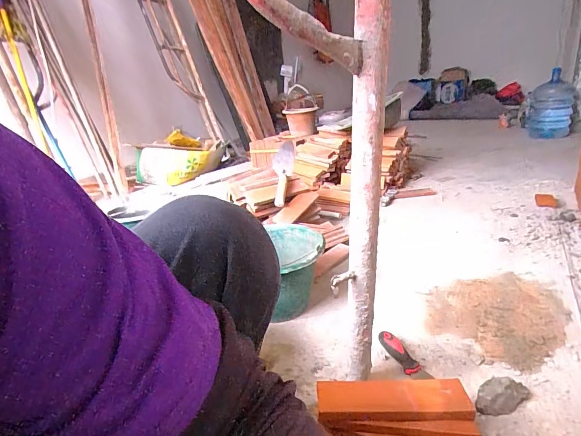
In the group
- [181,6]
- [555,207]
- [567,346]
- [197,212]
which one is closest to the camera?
[197,212]

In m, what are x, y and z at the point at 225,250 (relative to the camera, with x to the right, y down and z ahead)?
(-0.049, 0.024, 0.264)

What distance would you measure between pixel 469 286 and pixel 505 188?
0.905 metres

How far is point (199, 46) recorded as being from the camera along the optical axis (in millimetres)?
2309

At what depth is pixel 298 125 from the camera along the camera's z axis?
7.162 feet

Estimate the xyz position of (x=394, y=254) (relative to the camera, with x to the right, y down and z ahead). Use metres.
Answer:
(0.313, 0.110, 1.068)

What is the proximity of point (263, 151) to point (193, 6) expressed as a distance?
1021 millimetres

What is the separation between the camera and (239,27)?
2262 millimetres

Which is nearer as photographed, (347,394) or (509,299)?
(347,394)

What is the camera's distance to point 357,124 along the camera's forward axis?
457 millimetres

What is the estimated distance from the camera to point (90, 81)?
1809 millimetres

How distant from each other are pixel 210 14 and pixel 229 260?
234.1cm

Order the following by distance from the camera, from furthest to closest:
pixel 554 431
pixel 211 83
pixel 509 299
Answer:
pixel 211 83, pixel 509 299, pixel 554 431

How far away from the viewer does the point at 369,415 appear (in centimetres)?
53.1

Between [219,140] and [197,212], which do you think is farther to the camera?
[219,140]

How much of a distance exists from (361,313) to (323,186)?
3.750ft

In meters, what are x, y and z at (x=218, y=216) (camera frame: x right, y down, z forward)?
(-0.055, -0.001, 0.272)

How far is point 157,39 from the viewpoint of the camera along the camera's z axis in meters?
2.268

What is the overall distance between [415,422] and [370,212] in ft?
1.040

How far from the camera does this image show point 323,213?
1.437 metres

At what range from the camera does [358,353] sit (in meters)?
0.605

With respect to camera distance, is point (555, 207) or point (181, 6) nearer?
point (555, 207)

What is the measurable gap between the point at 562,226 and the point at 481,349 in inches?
29.75
